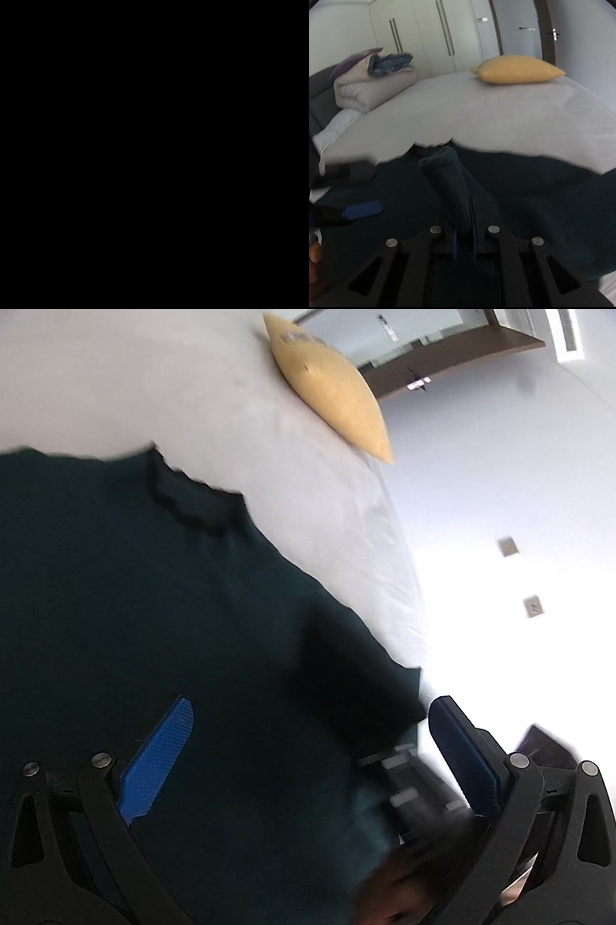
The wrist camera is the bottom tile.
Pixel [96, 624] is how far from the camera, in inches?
about 5.2 in

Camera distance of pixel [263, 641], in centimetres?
about 24.7 cm

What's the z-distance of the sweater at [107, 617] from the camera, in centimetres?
about 13.8 cm

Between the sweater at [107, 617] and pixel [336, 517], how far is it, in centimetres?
about 40.7 cm

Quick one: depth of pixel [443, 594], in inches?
about 61.7 in

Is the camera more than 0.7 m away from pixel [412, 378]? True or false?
true

